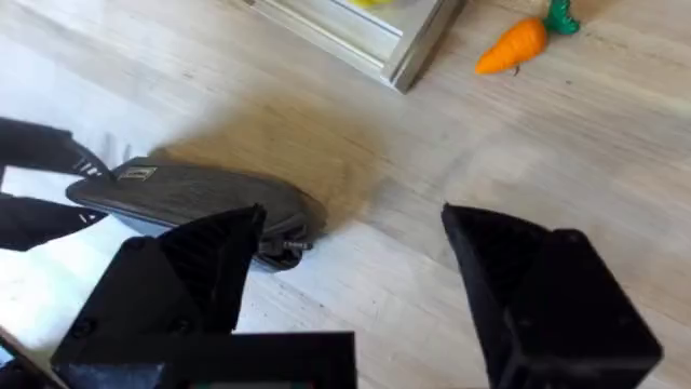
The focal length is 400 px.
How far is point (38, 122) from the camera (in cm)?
50.5
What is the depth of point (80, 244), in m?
0.490
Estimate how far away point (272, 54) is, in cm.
39.5
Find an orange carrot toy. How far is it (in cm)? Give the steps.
Pixel: (522, 43)
Edge pixels: (516, 25), (535, 56)
Size in pixels = sqrt((535 - 516)**2 + (56 - 25)**2) = 36 px
True size ~ 2.8 cm
Distance = focal length * true size / size in pixels = 400 * 2.8 / 36 = 31.1 cm
